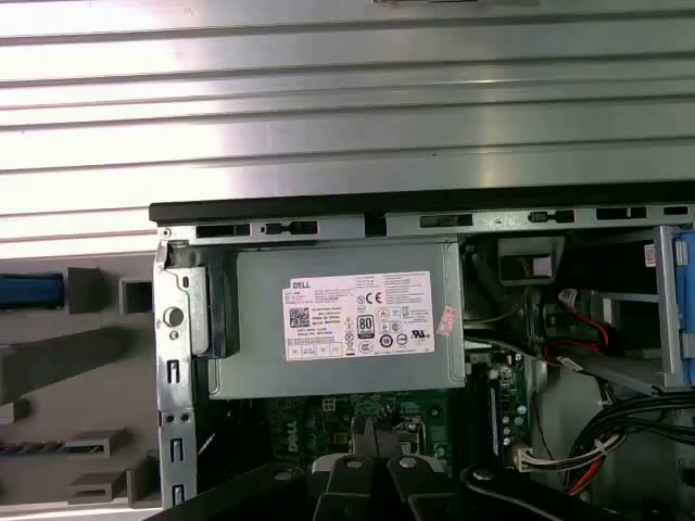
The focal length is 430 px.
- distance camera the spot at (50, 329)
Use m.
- ~0.36 meters
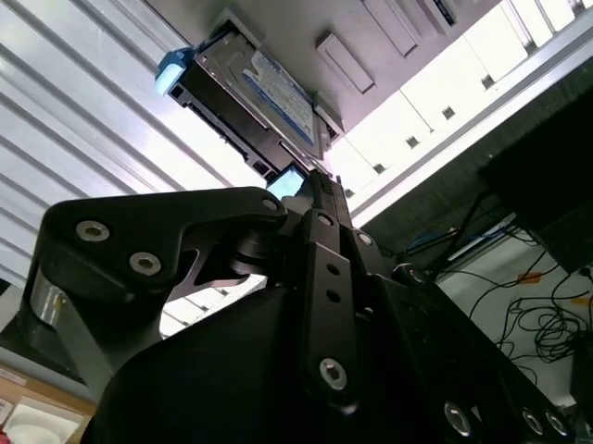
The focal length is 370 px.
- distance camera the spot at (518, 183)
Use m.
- ~1.13 meters
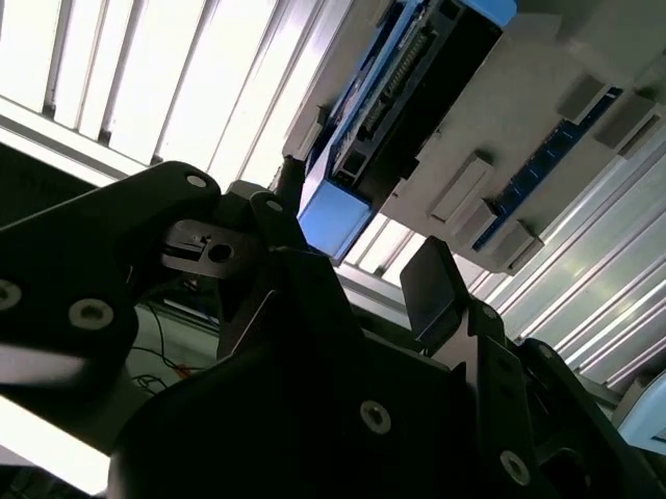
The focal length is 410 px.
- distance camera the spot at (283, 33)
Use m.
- ~0.26 meters
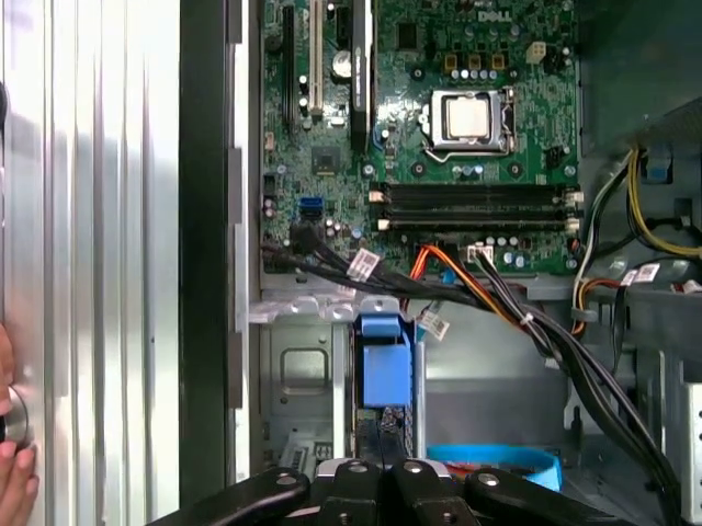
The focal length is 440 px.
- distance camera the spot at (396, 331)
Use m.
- ~0.19 meters
